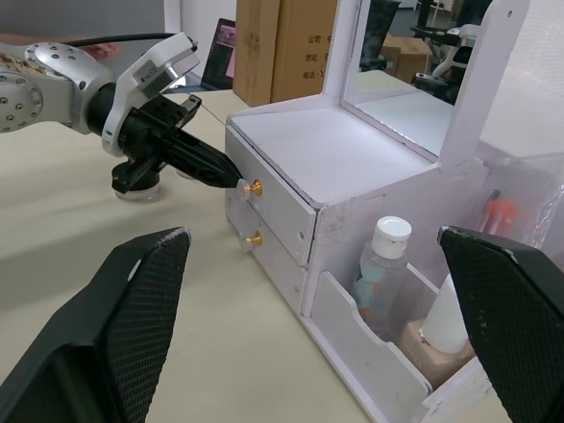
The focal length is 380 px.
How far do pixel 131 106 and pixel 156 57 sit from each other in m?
0.051

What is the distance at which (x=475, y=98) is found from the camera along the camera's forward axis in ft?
0.841

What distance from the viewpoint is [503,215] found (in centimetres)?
29.2

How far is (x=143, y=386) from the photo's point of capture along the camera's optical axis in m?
0.073

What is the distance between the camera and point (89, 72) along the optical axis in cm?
31.9

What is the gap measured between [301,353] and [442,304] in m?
0.125

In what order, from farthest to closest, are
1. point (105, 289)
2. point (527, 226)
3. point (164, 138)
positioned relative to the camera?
point (164, 138), point (527, 226), point (105, 289)

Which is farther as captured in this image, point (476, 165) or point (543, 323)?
point (476, 165)

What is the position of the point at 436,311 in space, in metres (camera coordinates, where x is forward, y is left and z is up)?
(0.212, -0.087, -0.056)

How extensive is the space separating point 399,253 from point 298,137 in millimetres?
137

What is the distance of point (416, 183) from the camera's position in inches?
10.92

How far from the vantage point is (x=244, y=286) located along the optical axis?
339 mm

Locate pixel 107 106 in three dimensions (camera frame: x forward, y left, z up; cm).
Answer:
(32.2, 15.0, 9.0)

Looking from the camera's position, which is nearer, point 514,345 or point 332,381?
point 514,345

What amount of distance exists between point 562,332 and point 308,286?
0.742 feet

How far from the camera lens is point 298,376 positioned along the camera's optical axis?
10.83 inches

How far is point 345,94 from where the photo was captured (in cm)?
39.2

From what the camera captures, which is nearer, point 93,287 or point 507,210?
point 93,287

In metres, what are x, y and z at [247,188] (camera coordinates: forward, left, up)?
(0.316, 0.028, 0.019)

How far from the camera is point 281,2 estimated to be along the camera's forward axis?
56.4cm

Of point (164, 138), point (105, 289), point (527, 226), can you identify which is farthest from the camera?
point (164, 138)

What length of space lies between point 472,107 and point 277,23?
0.413 meters

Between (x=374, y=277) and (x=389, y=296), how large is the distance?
0.018 m
